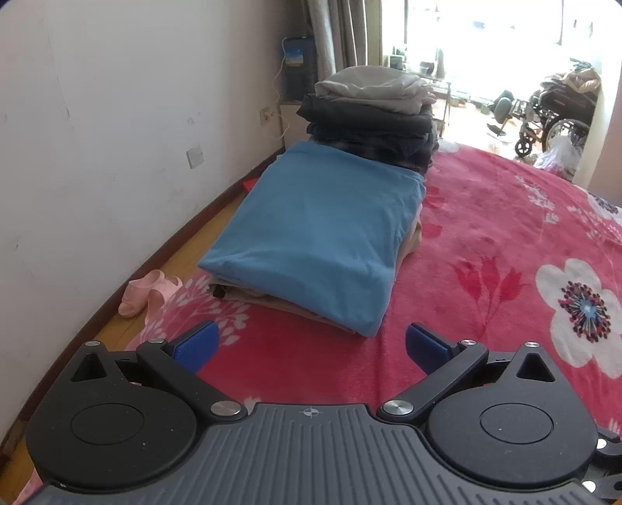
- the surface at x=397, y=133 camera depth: 435 mm
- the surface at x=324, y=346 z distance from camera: 310 mm
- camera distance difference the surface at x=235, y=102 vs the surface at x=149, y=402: 1082 mm
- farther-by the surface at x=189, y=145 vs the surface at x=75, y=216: 330 mm
